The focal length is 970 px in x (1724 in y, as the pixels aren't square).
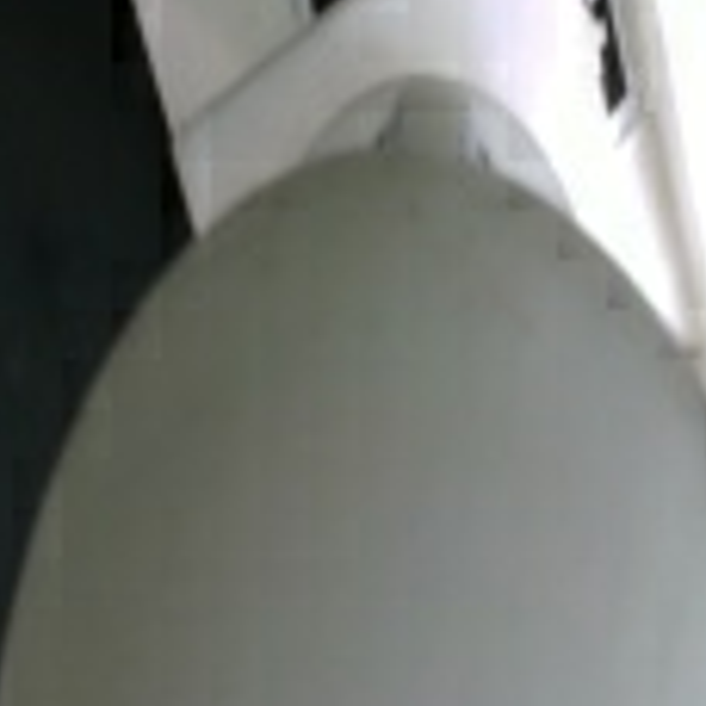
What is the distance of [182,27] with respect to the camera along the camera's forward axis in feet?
0.582

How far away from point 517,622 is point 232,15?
12.0cm

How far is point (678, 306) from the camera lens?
18.2 cm

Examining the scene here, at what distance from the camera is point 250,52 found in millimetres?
172

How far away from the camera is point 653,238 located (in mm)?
183

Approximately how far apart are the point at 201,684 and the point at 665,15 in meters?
0.121

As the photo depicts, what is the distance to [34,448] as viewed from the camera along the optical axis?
0.696ft

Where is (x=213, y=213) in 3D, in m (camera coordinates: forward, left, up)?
(0.135, 0.019, 0.011)

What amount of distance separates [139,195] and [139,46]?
0.017 m

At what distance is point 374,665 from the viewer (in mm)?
65

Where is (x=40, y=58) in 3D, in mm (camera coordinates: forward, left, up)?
(194, 63, 33)

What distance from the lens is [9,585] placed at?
21.9 cm

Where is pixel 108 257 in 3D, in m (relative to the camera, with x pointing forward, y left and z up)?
(0.203, 0.051, 0.011)

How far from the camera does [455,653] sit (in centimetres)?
6.5

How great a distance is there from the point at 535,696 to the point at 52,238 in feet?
0.520

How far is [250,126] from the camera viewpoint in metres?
0.133
